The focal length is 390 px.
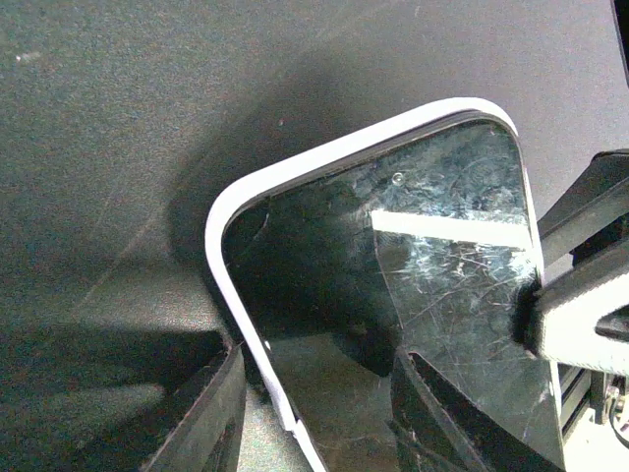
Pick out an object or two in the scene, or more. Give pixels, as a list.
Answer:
- lavender phone case (295, 177)

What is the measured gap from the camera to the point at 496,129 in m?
0.088

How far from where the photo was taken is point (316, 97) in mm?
107

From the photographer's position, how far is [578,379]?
0.295 m

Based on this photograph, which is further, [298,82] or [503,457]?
[298,82]

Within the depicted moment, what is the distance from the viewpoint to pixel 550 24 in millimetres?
202

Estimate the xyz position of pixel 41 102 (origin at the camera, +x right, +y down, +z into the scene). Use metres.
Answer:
(-0.049, -0.024, 0.068)

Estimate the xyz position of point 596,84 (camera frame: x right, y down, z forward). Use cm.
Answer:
(19.0, -10.5, 25.9)

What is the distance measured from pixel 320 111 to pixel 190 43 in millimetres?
39

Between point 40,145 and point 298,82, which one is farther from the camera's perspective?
point 298,82

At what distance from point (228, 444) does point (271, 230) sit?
0.154 feet

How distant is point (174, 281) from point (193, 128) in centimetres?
3.5

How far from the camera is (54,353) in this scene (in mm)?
73

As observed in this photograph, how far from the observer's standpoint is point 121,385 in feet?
0.267

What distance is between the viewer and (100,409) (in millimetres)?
79

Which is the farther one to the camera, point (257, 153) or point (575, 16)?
point (575, 16)

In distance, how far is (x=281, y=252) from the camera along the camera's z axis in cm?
8.4

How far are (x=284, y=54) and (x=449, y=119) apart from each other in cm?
4.5
